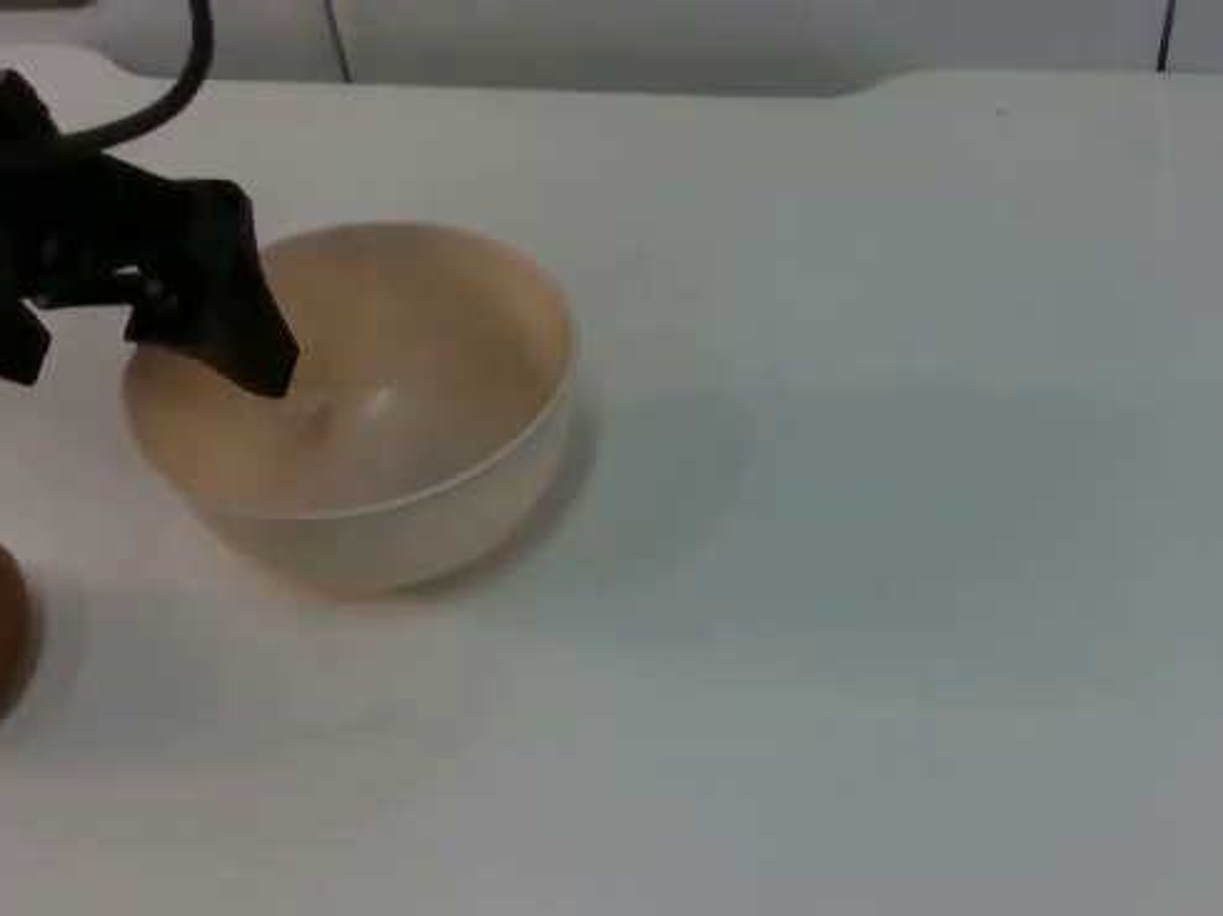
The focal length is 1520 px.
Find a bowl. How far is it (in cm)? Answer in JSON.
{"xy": [413, 443], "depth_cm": 56.3}
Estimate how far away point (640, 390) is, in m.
0.586
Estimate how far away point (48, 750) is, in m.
0.485
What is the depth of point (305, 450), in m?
0.550
